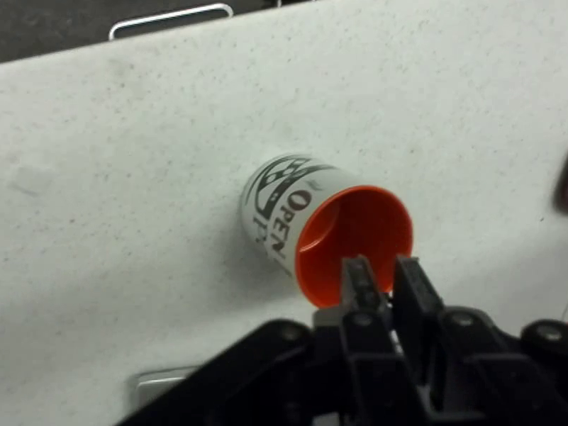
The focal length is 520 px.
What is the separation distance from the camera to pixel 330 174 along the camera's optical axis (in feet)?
1.055

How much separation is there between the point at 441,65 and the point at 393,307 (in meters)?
0.296

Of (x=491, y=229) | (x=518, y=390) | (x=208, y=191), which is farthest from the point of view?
(x=491, y=229)

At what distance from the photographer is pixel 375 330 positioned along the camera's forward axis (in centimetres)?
12.2

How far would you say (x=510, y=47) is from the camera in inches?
17.21

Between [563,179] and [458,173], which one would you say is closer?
[458,173]

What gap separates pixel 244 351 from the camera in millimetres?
113

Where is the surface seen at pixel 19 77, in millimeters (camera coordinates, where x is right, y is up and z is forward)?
(-150, 77, 297)

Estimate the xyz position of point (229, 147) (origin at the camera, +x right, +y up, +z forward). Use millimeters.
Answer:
(-37, 45, 358)

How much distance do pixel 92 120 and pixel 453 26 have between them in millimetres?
277

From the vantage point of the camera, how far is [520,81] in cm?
45.2

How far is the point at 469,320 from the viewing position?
0.415 feet

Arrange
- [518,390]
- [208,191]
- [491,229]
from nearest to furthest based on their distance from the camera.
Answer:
[518,390]
[208,191]
[491,229]

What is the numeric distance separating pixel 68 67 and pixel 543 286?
1.635 feet

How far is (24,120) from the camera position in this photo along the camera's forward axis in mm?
304

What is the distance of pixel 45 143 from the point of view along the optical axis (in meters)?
0.312

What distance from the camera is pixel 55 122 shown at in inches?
12.23

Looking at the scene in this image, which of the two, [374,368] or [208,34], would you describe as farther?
[208,34]

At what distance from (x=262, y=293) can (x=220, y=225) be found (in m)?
0.069

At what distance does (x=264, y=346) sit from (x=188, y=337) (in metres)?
0.292

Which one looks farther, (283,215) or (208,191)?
(208,191)

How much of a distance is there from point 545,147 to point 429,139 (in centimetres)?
13.7

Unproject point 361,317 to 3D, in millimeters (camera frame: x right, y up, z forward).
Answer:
(19, -26, 127)
